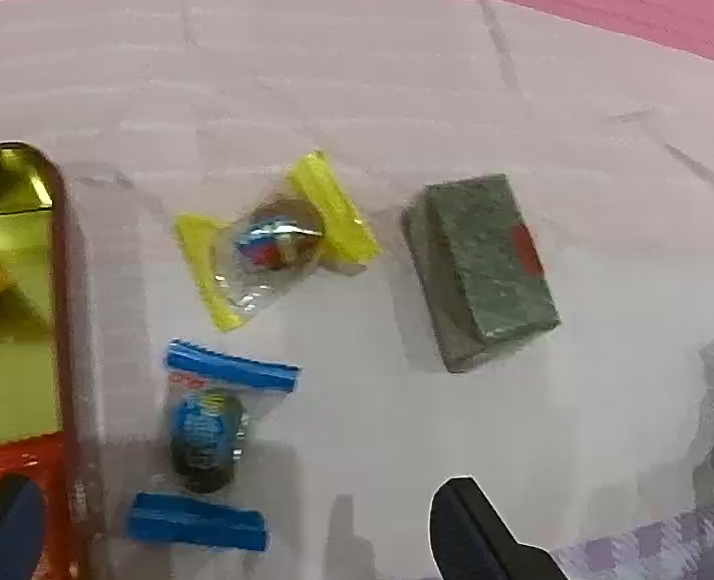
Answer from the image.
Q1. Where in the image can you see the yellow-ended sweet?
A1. (279, 241)

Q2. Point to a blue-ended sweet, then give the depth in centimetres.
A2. (209, 442), 16.9 cm

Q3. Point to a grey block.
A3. (484, 270)

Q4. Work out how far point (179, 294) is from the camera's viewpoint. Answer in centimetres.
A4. Somewhere near 19.9 cm.

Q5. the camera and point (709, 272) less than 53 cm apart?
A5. yes

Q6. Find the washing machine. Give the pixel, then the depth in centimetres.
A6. I don't see the washing machine anywhere in the frame.

